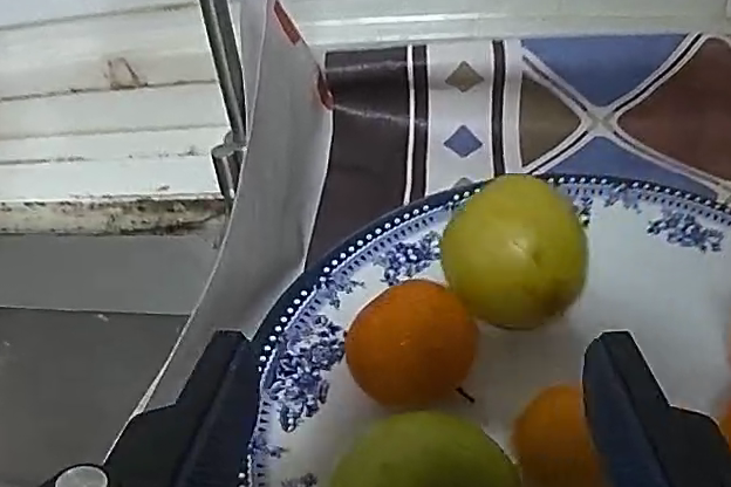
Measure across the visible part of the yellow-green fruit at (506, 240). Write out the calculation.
Actual size: about 4.8 cm
Opposite edges: (468, 196), (566, 309)
Size in pixels = sqrt((566 - 468)^2 + (309 - 196)^2) = 150 px
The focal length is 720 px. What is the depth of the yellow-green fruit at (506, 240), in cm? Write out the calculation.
Depth = focal length * actual size / size in pixels = 720 * 4.8 / 150 = 23.0 cm
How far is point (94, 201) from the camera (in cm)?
32.1
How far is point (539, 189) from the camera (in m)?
0.229
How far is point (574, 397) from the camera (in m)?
0.187
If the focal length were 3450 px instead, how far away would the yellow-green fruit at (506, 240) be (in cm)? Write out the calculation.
Depth = focal length * actual size / size in pixels = 3450 * 4.8 / 150 = 110.4 cm
